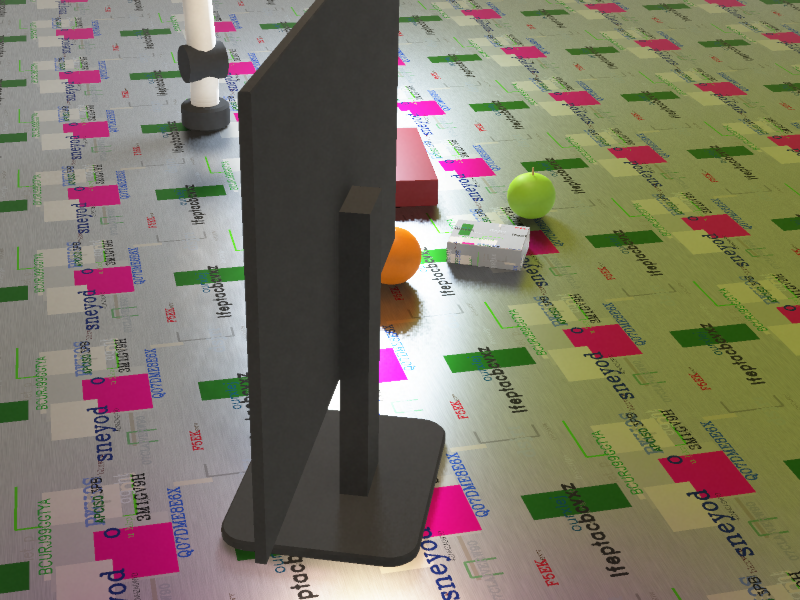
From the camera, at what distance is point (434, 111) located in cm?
211.7

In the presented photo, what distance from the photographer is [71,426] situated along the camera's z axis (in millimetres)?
1290

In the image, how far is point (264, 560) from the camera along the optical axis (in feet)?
3.007

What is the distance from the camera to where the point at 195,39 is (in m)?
1.968

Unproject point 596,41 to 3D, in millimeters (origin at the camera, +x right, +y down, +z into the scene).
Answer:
(362, -476, 2479)

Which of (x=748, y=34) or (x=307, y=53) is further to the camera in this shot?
(x=748, y=34)

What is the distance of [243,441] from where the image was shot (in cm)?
127.2

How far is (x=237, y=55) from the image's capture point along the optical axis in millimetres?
2360

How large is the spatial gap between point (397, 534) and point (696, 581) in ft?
0.817

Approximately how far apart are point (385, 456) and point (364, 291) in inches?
8.35

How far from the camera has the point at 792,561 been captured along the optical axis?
1127 millimetres

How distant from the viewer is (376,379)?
1.170 m

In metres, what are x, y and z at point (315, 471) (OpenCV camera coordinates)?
(-0.076, 0.155, 1.213)

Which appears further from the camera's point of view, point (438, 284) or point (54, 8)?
point (54, 8)

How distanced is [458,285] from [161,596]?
61.9cm

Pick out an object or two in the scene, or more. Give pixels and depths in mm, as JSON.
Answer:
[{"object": "box", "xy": [488, 245], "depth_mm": 1609}]

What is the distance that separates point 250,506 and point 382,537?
0.400 feet

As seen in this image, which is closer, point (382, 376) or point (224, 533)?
point (224, 533)
